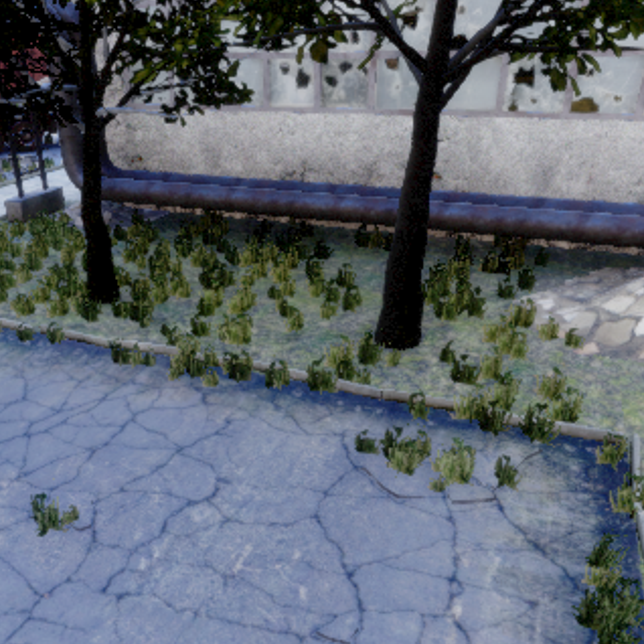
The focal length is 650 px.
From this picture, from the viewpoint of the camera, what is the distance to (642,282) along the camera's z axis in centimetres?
1144

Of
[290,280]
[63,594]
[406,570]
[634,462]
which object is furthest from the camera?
[290,280]

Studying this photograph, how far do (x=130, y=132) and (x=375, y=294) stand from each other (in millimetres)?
9191

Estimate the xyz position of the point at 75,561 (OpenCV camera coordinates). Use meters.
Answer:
(-2.45, 2.38, 6.03)

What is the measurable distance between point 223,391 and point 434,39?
548 cm

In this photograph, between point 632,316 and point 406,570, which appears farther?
point 632,316

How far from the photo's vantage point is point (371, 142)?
51.6 feet

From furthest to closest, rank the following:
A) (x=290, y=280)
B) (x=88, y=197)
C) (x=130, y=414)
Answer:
(x=290, y=280) → (x=88, y=197) → (x=130, y=414)

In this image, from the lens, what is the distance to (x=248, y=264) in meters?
14.0

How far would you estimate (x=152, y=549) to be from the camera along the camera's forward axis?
624cm

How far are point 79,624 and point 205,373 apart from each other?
452 cm

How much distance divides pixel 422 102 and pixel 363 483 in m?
5.25

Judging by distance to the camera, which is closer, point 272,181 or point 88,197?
point 88,197

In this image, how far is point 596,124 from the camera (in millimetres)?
14272

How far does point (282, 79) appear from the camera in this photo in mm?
29953

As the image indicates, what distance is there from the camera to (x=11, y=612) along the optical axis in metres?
5.43

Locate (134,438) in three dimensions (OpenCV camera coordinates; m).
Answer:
(-2.43, 1.50, 8.00)

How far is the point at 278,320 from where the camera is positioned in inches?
450

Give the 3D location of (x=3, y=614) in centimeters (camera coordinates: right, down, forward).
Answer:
(-289, 265, 540)

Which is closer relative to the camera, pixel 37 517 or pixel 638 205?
pixel 37 517

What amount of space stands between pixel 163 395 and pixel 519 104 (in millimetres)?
11054

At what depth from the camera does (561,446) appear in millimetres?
8208

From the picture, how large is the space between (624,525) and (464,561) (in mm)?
1829
